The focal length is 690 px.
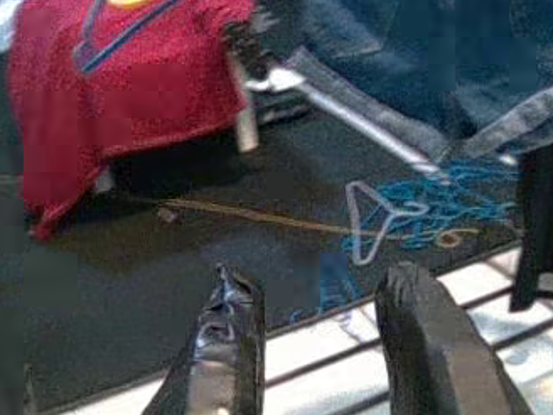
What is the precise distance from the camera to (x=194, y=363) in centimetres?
7.9

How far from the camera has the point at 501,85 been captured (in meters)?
0.762

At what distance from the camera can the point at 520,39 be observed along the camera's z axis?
2.460 ft

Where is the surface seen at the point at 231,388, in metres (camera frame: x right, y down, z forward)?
(-0.005, 0.020, 0.076)

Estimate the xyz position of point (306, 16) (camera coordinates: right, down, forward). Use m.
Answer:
(0.036, -0.237, 0.857)

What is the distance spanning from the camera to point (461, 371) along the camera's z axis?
0.075 metres

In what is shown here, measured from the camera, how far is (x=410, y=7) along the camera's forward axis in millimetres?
782

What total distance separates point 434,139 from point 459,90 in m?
0.073

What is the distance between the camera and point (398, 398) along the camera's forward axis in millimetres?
82

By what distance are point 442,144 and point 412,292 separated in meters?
0.765

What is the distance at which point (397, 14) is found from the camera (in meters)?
0.789

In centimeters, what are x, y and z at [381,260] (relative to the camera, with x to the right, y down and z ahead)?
(23.9, 12.2, 158.1)

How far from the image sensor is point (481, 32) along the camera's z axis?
2.496ft

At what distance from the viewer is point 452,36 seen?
77.1 centimetres

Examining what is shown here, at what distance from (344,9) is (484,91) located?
189 mm
